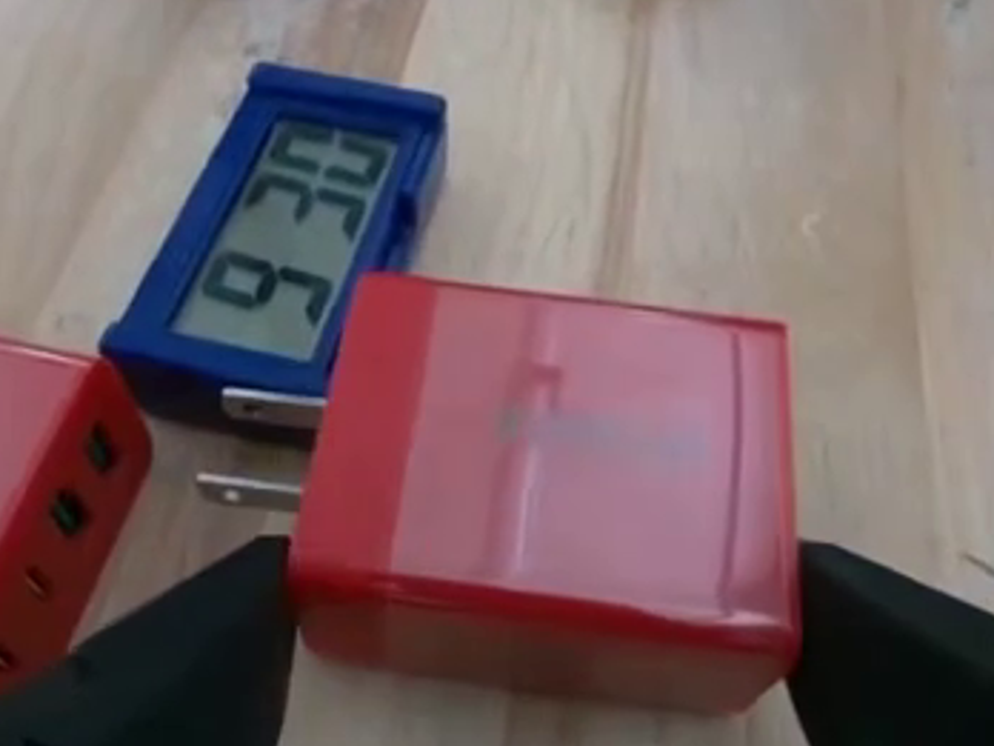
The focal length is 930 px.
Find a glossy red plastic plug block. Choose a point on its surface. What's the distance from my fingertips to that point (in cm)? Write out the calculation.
Where the fingertips would meet: at (532, 575), depth ≈ 10.9 cm
Glossy red plastic plug block: at (555, 478), depth ≈ 10.0 cm
Ahead = object depth − fingertip depth = 10.0 − 10.9 = -0.9 cm
Right of the fingertips ≈ 0.2 cm
Down from the fingertips ≈ -1.2 cm
Distance = √(ahead² + right² + down²) = √((-0.9)² + 0.2² + (-1.2)²) = 1.5 cm
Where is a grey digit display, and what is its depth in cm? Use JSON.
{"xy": [287, 235], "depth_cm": 14.2}
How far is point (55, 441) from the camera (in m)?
0.110
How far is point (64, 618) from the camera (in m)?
0.118
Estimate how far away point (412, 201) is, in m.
0.146
